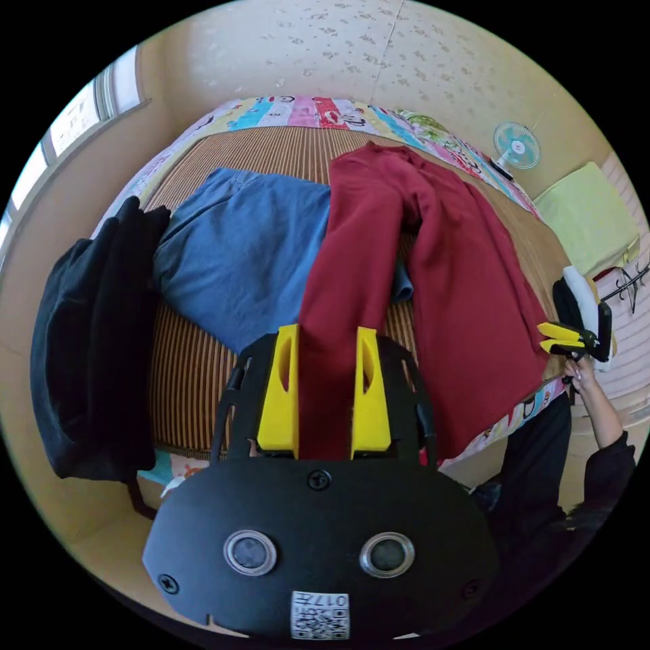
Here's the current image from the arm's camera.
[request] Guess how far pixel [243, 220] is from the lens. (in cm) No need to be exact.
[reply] 19 centimetres
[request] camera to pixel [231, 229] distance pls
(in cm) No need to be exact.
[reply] 19 centimetres
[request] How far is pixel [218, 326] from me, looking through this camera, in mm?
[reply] 162 millimetres
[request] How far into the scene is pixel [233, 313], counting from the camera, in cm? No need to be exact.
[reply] 16 centimetres
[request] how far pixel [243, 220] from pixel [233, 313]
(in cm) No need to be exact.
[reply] 12 centimetres
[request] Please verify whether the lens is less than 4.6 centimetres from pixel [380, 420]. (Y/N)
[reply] N
